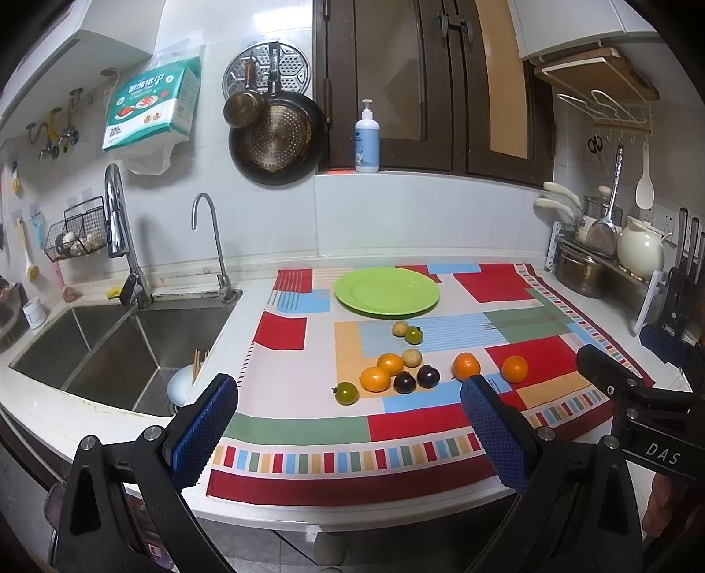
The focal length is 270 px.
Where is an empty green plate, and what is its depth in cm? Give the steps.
Pixel: (387, 291)
Edge pixels: (333, 290), (439, 294)
Apparent span = √((439 - 333)² + (294 - 290)²) = 106 px
Actual span ≈ 21.8 cm
Depth = focal length · actual span / apparent span = 270 · 21.8 / 106 = 55.5 cm
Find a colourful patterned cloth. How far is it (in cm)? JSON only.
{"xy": [507, 287], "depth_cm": 59.4}
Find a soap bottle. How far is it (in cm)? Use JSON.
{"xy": [367, 139], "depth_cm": 54.5}
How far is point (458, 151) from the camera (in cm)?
61.8
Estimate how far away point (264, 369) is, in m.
0.365
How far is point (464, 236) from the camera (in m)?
0.669
